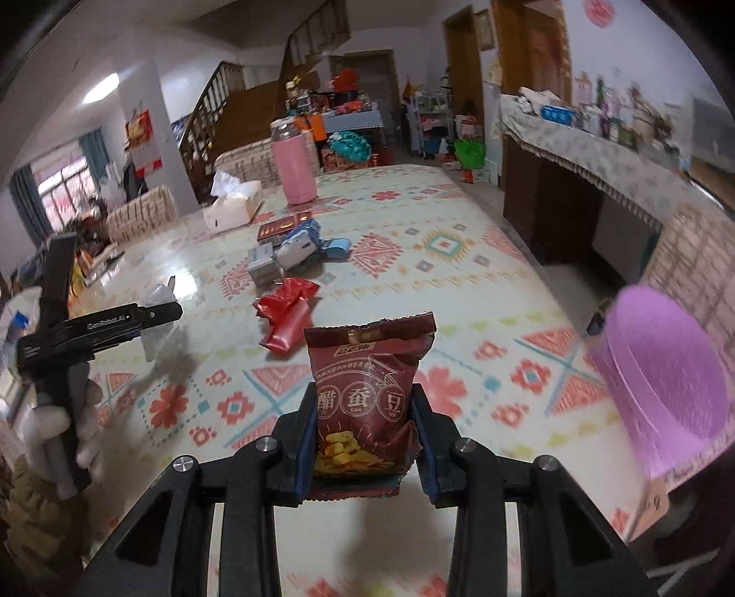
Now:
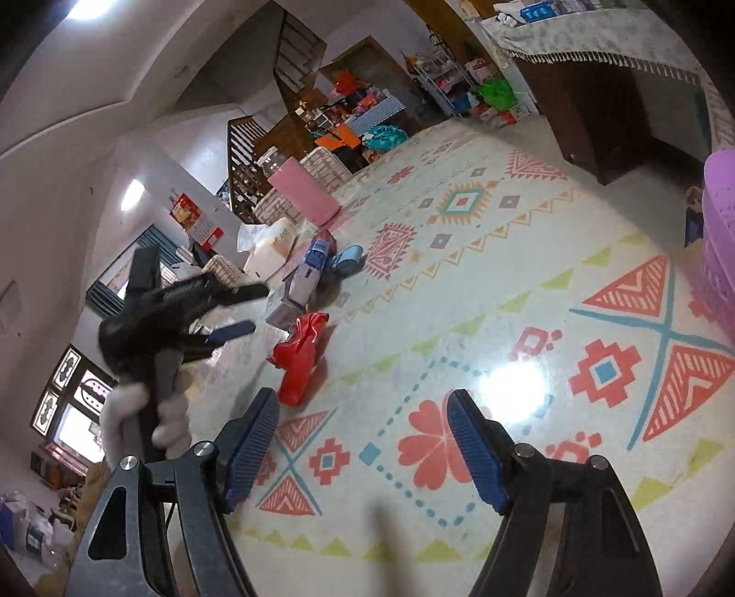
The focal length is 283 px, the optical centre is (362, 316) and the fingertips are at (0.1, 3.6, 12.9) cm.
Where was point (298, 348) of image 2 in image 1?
[289, 306]
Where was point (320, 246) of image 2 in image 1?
[316, 226]
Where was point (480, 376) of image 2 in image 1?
[454, 361]
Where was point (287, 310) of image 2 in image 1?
[272, 268]
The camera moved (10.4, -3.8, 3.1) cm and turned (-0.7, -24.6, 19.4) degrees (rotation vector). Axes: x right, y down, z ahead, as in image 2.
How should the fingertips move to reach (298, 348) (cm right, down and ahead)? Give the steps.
Same point in image 1: (289, 306)
Lens distortion: small
Without the rotation = (289, 306) rotated by (0.7, 24.6, -19.4) degrees = (410, 307)
Parallax in x = 410 - 298 = 112 px
Pixels from centre = 410 - 362 = 48 px
Depth = (focal length * move right - pixels from centre * move ahead) / parallax = (283 * 10.4 - 48 * 3.1) / 112 = (2943.2 - 148.8) / 112 = 2794.4 / 112 = 24.9 cm
Right of the camera ≈ -5.8 cm
Down from the camera ≈ 2.8 cm
Offset = (right, down, depth) - fingertips = (-5.8, 2.8, 24.9) - (0.1, 3.6, 12.9) = (-5.9, -0.8, 12.0) cm
If I closed now, would that point be between the fingertips? no
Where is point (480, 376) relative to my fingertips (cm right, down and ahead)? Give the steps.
Same point in image 1: (454, 361)
Lens distortion: small
Without the rotation = (454, 361) rotated by (0.7, 24.6, -19.4) degrees = (633, 303)
Parallax in x = 633 - 480 = 153 px
Pixels from centre = 633 - 362 = 271 px
Depth = (focal length * move right - pixels from centre * move ahead) / parallax = (283 * 10.4 - 271 * 3.1) / 153 = (2943.2 - 840.1) / 153 = 2103.1 / 153 = 13.7 cm
Right of the camera ≈ 6.2 cm
Down from the camera ≈ 3.1 cm
Offset = (right, down, depth) - fingertips = (6.2, 3.1, 13.7) - (0.1, 3.6, 12.9) = (6.1, -0.5, 0.8) cm
If I closed now, would that point be between the fingertips? no
